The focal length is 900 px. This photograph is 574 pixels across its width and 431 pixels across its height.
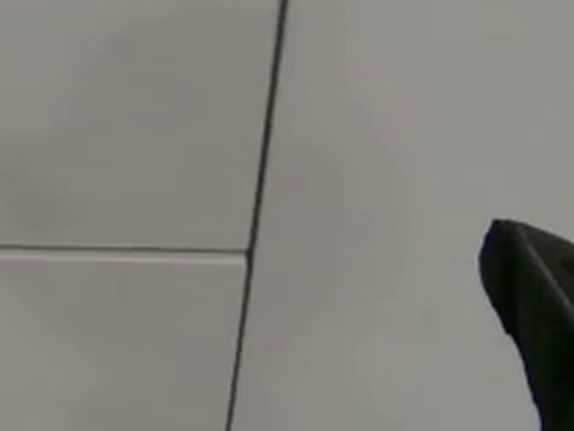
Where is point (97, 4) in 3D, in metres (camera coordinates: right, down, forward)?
(-0.048, -0.053, 0.221)

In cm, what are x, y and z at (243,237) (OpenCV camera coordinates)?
(-1.5, 0.7, 28.4)

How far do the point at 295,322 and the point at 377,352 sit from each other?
36 mm

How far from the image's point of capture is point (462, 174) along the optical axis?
0.283 m

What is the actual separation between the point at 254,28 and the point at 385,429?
189 mm

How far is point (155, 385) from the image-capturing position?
12.65 inches

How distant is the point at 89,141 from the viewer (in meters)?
0.248

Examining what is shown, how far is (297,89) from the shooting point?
252 millimetres

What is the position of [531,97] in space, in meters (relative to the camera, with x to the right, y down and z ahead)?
(0.063, -0.032, 0.268)

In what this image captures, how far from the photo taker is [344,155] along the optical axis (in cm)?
27.0

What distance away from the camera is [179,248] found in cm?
28.1

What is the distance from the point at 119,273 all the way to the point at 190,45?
8.3 centimetres

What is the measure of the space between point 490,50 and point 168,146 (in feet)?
0.288

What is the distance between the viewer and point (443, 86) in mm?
260

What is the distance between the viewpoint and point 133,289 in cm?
28.7

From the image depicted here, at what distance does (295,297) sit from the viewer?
0.305 metres
